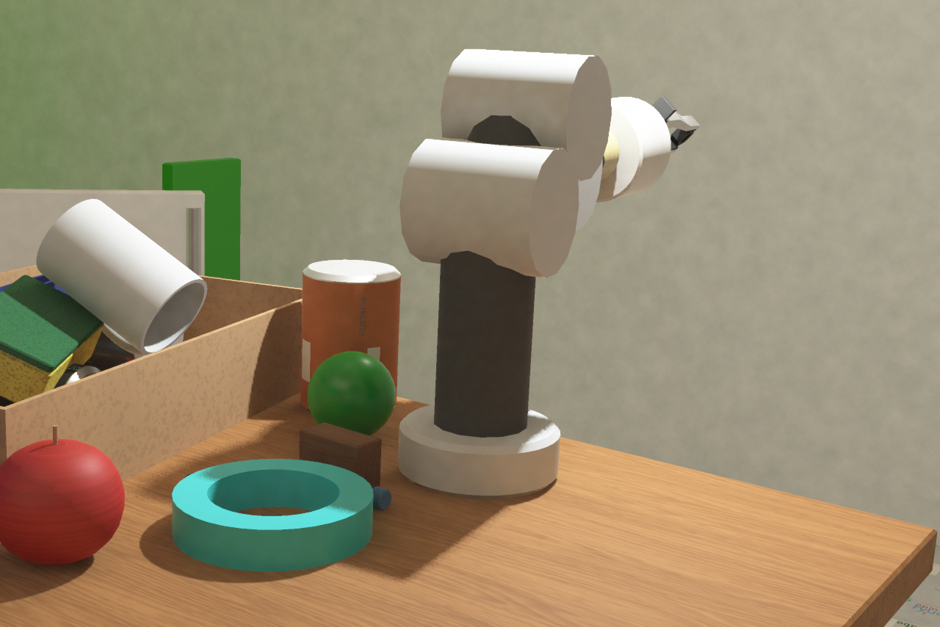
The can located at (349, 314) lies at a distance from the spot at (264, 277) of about 3.07 metres.
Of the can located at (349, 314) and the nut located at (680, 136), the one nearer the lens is the can.
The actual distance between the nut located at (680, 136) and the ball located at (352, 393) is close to 0.45 metres.
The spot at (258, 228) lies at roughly 3.93 metres from the camera.
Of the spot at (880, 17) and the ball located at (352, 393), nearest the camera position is the ball located at (352, 393).
